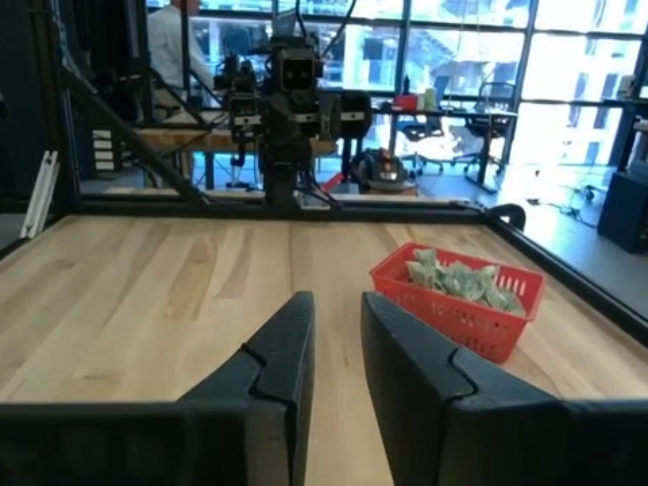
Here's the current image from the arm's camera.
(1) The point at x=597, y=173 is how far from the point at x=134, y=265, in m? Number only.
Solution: 5.004
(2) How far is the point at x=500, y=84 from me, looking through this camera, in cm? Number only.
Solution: 444.1
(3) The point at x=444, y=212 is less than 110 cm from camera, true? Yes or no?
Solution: yes
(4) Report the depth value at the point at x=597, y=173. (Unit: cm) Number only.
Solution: 450.3
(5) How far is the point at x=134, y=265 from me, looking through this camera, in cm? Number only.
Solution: 55.6
